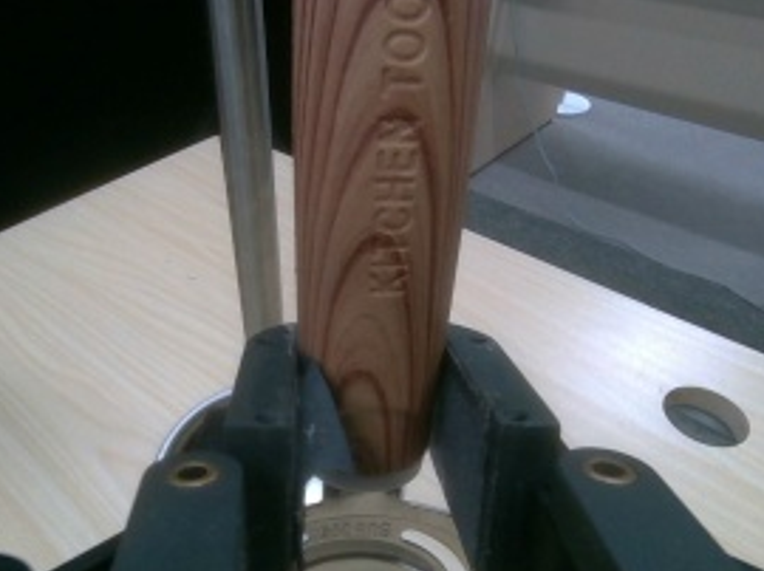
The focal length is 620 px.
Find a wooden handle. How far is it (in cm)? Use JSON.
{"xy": [389, 46], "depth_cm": 7.4}
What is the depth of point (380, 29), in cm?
7.3
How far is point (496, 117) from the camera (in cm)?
180.2
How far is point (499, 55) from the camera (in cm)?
162.7
